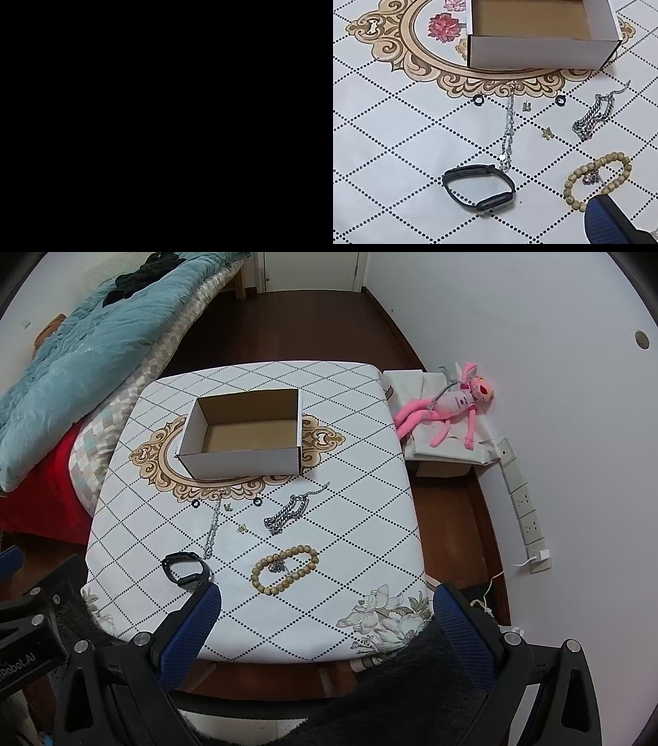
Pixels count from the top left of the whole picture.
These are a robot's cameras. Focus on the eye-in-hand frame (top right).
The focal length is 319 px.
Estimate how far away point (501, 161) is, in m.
0.346
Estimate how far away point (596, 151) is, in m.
0.348
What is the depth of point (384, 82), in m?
0.388
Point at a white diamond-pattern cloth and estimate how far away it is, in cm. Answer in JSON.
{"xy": [399, 167], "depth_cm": 34.8}
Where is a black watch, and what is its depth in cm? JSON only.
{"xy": [479, 187], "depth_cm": 33.7}
